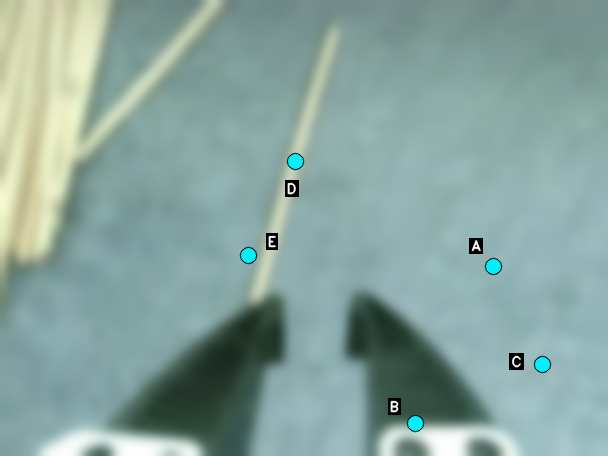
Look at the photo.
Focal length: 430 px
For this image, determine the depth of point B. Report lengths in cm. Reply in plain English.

From the viewpoint of this photo, point B is 8.0 cm away.

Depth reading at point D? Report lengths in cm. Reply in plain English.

Point D is at a depth of 24.2 cm.

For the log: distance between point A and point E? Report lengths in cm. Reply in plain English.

As the crow flies, point A to point E is 14.2 cm.

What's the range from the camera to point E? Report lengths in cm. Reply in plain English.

The camera is separated from point E by 23.1 cm.

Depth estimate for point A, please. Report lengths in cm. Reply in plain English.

Point A has a depth from the camera of 25.1 cm.

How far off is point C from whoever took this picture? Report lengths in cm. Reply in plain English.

From where the picture was taken, point C is about 24.5 cm away.

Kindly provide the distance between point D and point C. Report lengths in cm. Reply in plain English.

Taking depth into account, point D and point C are 18.1 cm apart.

